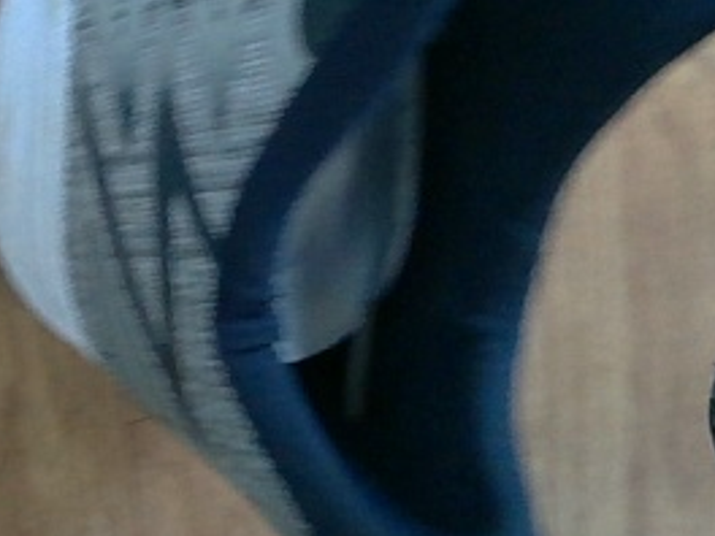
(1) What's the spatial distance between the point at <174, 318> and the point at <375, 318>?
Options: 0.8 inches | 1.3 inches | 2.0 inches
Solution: 2.0 inches
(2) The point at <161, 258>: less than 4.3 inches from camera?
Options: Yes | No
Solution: No
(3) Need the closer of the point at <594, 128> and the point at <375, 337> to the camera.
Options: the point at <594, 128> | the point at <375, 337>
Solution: the point at <594, 128>
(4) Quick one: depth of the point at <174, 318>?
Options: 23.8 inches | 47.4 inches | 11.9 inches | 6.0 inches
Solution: 6.0 inches
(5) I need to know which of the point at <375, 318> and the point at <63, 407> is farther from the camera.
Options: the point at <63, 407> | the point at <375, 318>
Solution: the point at <63, 407>
